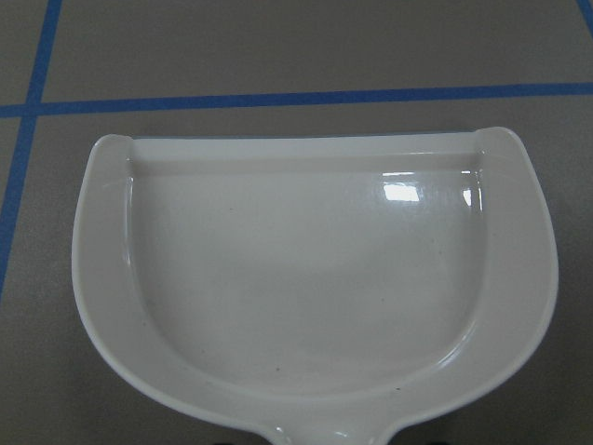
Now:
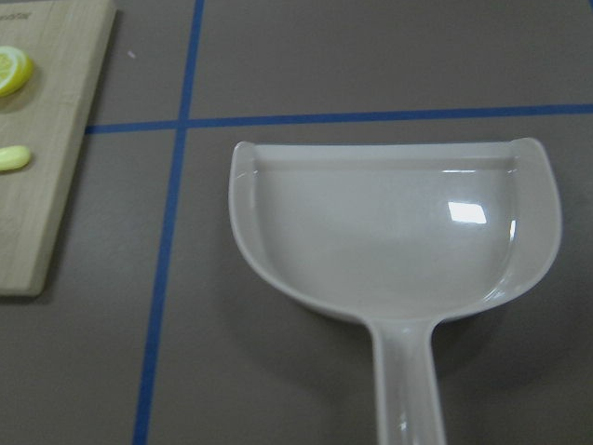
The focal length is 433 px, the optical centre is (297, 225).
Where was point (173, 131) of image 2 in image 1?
[17, 121]
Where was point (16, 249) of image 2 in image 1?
out of view
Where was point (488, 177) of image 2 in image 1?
[448, 180]
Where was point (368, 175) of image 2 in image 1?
[289, 180]
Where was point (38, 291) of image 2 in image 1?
out of view
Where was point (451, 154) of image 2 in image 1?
[400, 149]
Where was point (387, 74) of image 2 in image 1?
[315, 43]
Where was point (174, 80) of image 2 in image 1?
[24, 49]
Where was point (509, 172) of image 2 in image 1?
[476, 173]
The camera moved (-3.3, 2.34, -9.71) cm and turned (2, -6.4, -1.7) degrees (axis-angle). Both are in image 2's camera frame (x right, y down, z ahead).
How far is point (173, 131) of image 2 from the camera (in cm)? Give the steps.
Match in image 1: (17, 121)
Lens distortion: small
Without the rotation = (17, 121) rotated by (-2, 6.4, 1.7) degrees = (86, 136)
Disparity in x = 86 - 173 = -87 px
Pixels from centre = 86 - 297 = -211 px
Depth = (focal length × move right - pixels from centre × move ahead) / disparity = (433 × (-3.3) - (-211) × (-9.71)) / (-87) = (-1428.9 - 2048.81) / (-87) = -3477.71 / (-87) = 40.0 cm
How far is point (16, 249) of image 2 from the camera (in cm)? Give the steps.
Match in image 1: out of view, so can't triangulate
Depth by eye ≈ 34.2 cm
